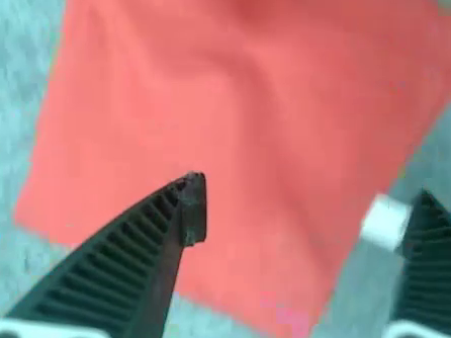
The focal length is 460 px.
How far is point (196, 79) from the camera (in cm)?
20.0
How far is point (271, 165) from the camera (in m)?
0.210
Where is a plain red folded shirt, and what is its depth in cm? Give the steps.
Pixel: (239, 102)
Edge pixels: (64, 18), (376, 195)
Apparent size = √((376 − 64)² + (195 − 18)²) = 359 px
True size ≈ 16.3 cm
Distance = focal length × true size ÷ apparent size = 460 × 16.3 ÷ 359 = 20.9 cm
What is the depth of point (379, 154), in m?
0.205
